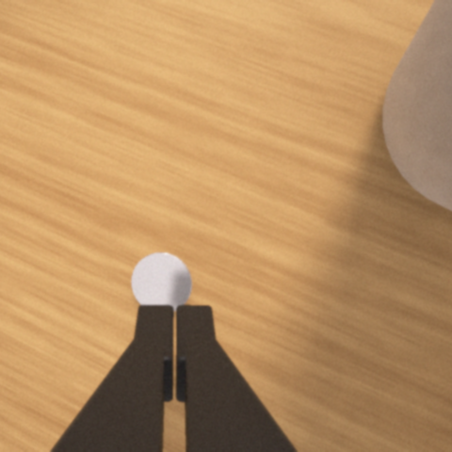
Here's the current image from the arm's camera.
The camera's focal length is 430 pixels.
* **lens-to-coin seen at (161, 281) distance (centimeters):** 15.4
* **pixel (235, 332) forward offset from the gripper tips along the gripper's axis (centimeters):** 1.6
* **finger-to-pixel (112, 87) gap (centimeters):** 8.5
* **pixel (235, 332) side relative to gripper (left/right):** right
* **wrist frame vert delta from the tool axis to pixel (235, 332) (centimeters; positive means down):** 1.5
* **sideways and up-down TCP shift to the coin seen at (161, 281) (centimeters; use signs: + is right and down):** -0.5, -0.1
